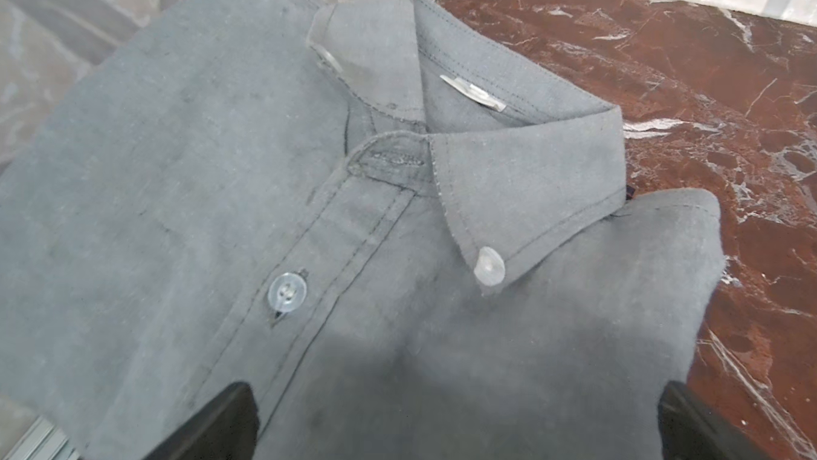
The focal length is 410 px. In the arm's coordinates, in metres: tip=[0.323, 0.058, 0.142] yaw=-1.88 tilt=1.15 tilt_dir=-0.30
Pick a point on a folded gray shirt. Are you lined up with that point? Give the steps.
Folded gray shirt: pixel (232, 203)
Where the gripper would land, going straight down: (458, 433)
Offset right in the image: about -0.089 m
Offset up in the image: about 0.075 m
Image right, in the arm's axes = (cos(yaw), sin(yaw)) = (cos(-1.88), sin(-1.88)) = (-0.304, -0.953)
Image up, in the arm's axes = (-sin(yaw), cos(yaw)) = (0.953, -0.304)
Move = offset right * image right + offset up * image up = -0.089 * (-0.304, -0.953) + 0.075 * (0.953, -0.304) = (0.099, 0.062) m
Target = tip + move = (0.323, 0.058) + (0.099, 0.062) = (0.422, 0.120) m
Distance to move = sqrt(0.099^2 + 0.062^2) = 0.117 m
Lined up (within 0.02 m)? 0.117 >= 0.02, so no
